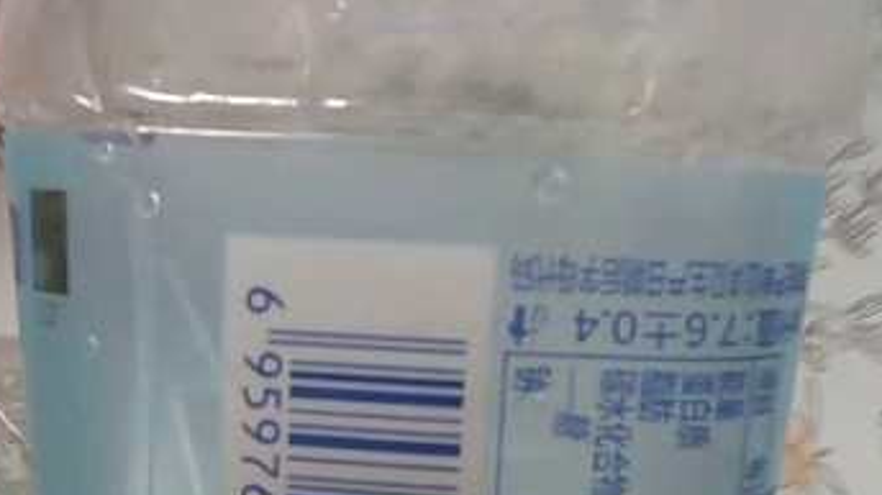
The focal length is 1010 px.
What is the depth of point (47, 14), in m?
0.059
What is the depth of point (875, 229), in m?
0.229
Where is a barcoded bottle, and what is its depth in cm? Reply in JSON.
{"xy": [429, 78], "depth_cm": 5.4}
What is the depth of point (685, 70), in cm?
5.4
